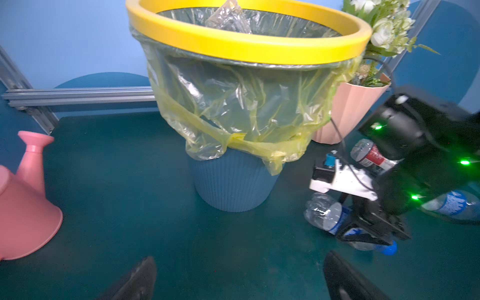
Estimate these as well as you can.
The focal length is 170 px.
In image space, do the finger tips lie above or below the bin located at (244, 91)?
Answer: Below.
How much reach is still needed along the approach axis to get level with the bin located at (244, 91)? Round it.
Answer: Approx. 10 centimeters.
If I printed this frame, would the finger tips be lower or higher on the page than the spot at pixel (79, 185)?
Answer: Lower.
